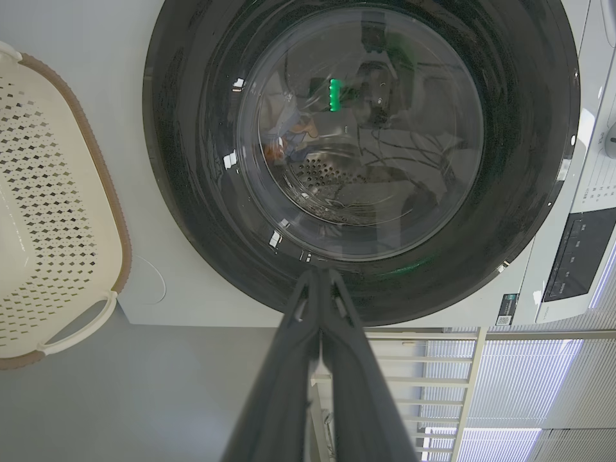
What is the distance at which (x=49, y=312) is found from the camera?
362 mm

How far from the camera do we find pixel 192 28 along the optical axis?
0.954 ft

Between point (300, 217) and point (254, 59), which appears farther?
point (300, 217)

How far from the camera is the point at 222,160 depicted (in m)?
0.36

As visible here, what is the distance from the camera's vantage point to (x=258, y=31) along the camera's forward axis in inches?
11.92

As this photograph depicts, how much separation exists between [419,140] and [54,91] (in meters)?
0.42

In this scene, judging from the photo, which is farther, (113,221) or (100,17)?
(113,221)

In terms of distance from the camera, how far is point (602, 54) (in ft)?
0.88

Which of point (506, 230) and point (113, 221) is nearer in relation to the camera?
point (506, 230)

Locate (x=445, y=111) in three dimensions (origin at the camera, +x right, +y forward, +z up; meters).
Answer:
(0.158, 0.344, 0.137)

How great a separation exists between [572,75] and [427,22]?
141 mm

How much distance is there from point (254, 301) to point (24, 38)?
0.44 m

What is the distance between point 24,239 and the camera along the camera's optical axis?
1.367 feet

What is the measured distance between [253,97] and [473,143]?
0.858 feet

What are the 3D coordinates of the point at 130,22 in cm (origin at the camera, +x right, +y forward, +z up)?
(-18.9, 32.6, 22.2)

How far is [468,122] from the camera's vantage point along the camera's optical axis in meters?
0.34

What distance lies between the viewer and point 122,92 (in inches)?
14.39

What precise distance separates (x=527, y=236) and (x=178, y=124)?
1.292ft

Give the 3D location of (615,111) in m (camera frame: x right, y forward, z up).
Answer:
(0.320, 0.289, 0.124)

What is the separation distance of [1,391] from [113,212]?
0.26 meters

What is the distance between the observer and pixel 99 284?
40.4 cm
